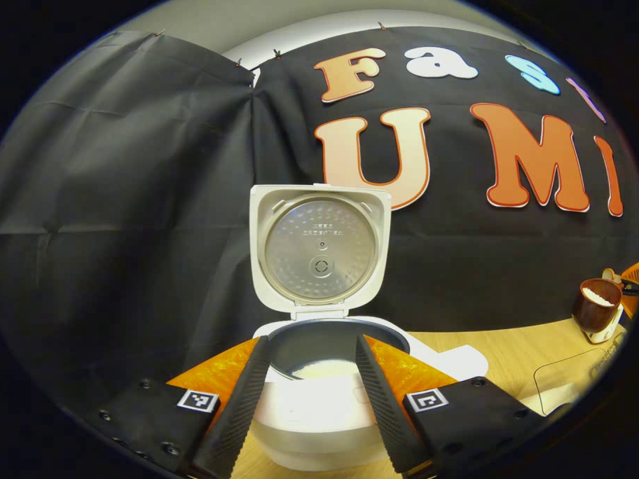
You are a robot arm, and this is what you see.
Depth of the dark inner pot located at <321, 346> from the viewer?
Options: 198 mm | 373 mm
373 mm
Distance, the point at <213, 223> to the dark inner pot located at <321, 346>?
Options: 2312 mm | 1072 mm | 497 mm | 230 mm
497 mm
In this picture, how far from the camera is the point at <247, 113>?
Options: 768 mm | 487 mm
768 mm
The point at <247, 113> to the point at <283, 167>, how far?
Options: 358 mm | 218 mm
358 mm
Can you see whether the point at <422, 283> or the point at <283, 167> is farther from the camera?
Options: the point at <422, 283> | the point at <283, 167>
the point at <283, 167>
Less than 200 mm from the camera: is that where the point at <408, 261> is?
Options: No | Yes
No
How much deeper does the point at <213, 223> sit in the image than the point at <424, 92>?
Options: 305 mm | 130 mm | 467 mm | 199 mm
199 mm
